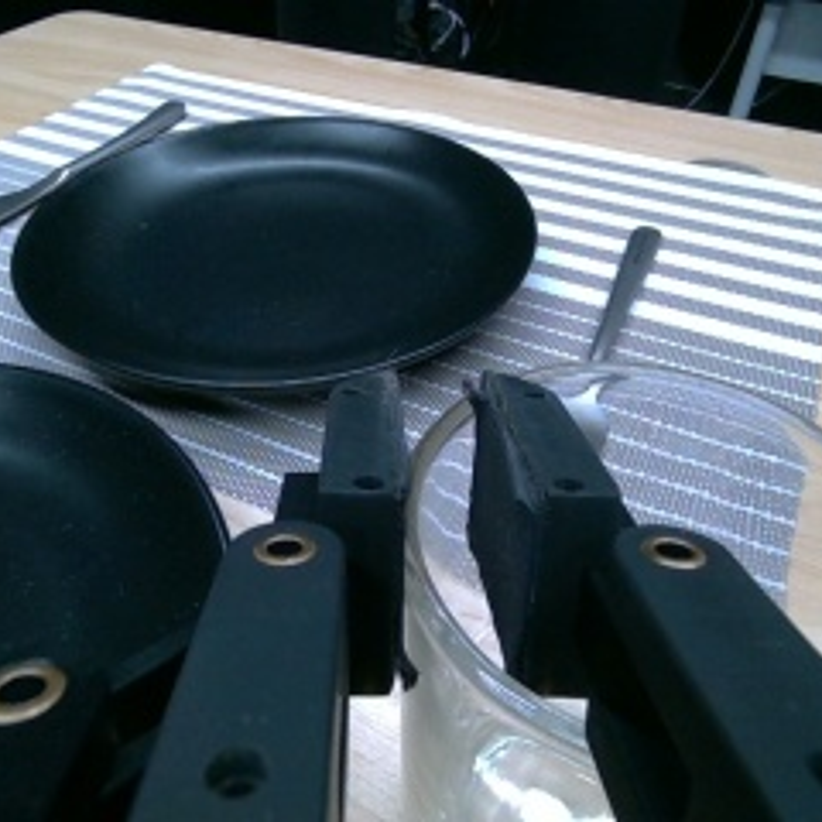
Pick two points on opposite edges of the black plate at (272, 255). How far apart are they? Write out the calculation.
Real size ≈ 20.2 cm
Edge pixels: (15, 270), (532, 242)
Size in the image = √((532 - 15)² + (270 - 242)²) = 518 px
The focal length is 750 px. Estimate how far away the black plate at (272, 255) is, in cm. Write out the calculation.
Depth = focal length × real size / size in the image = 750 × 20.2 / 518 = 29.2 cm
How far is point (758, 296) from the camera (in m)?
0.309
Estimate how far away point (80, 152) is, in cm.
42.4
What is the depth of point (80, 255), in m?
0.313
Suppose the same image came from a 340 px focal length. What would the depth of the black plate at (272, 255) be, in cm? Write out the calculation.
Depth = focal length × real size / size in the image = 340 × 20.2 / 518 = 13.3 cm
